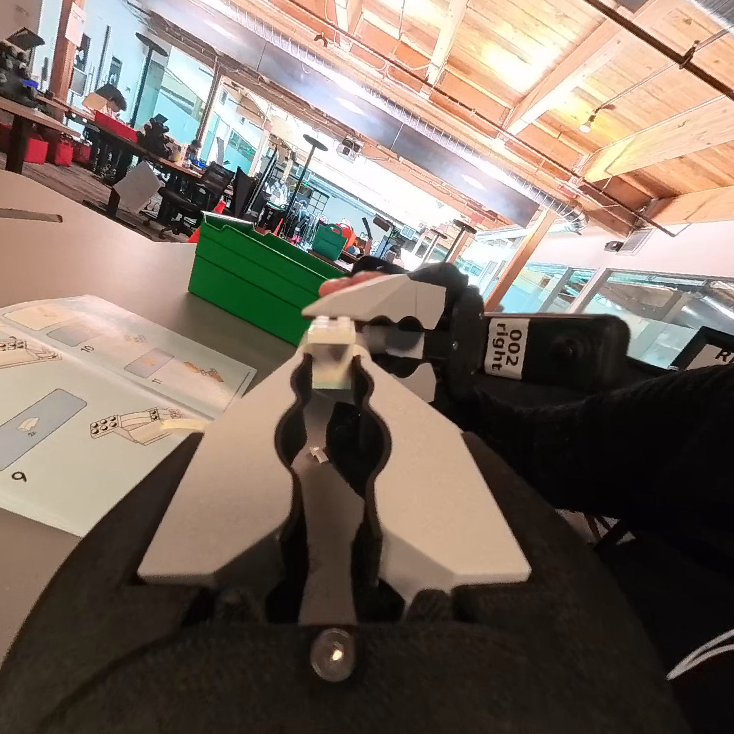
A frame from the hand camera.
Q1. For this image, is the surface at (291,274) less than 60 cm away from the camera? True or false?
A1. True

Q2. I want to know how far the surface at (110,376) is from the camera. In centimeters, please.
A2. 21.7 cm

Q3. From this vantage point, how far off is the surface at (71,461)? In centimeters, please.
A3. 16.3 cm

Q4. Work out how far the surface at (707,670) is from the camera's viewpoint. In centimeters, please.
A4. 20.5 cm

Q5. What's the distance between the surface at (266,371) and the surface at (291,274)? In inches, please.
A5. 5.8 in

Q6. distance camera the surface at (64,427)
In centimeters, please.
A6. 17.2 cm

